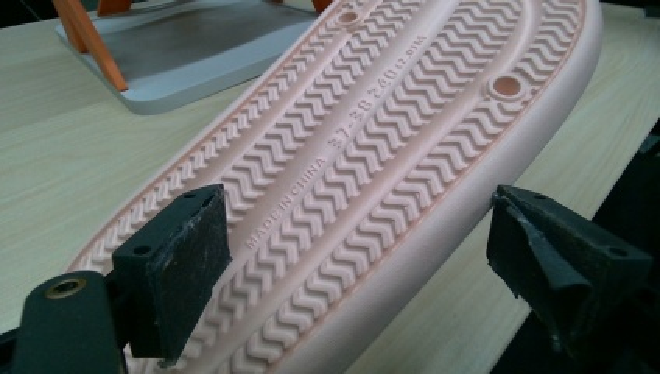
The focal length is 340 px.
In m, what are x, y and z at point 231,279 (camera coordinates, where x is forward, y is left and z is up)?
(0.092, 0.027, -0.025)

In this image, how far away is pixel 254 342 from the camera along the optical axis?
0.267 feet

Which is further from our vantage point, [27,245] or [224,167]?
[27,245]

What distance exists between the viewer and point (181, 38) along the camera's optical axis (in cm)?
35.0

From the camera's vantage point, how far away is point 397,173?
0.308ft

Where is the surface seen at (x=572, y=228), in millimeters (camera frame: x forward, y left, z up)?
(67, -48, -8)

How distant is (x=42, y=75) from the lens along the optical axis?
0.31m

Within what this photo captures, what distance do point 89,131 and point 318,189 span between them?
0.23 m

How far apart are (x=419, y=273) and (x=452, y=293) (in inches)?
2.78

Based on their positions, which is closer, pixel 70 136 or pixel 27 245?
pixel 27 245

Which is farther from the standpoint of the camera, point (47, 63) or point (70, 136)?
point (47, 63)

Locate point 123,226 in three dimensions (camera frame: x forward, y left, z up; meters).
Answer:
(0.114, 0.070, -0.013)

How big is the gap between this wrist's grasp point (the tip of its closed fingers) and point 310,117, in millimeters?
35

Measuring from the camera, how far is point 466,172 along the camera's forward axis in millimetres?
88

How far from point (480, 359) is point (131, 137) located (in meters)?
0.24

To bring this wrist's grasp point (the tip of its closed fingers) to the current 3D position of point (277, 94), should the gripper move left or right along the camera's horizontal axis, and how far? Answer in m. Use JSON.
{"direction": "left", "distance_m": 0.029}

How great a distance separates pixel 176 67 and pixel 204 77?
0.04 meters

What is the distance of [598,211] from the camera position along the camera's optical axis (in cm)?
17.6

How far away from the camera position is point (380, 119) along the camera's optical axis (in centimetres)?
10.4

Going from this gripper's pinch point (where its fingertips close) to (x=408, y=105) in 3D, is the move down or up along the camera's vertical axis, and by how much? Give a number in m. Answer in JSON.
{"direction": "up", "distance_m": 0.033}

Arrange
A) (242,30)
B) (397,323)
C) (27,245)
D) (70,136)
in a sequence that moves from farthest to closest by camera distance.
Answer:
(242,30), (70,136), (27,245), (397,323)

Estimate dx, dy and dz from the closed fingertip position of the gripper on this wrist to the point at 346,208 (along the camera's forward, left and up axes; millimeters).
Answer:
(-20, 5, 2)

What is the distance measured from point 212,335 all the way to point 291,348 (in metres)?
0.02

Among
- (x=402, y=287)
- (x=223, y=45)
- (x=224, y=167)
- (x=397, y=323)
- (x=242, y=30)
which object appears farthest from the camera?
(x=242, y=30)

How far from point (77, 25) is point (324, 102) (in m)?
0.25

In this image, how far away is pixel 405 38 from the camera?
12.2 cm

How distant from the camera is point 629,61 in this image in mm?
305
